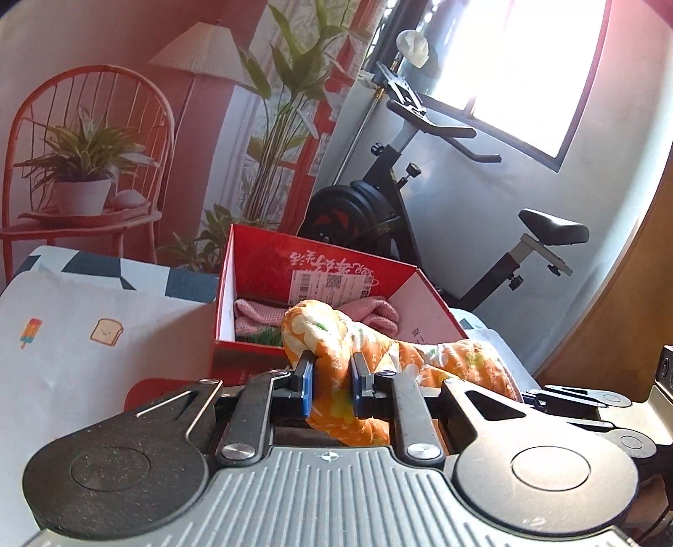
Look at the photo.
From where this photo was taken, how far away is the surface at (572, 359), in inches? 21.0 in
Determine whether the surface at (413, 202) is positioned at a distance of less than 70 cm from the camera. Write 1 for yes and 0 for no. 0
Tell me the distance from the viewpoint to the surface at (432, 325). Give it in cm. 43.7 cm
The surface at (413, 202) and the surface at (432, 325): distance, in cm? 105.8 cm
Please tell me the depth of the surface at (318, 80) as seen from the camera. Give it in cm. 76.0 cm
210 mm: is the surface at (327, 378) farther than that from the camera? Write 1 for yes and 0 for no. 0
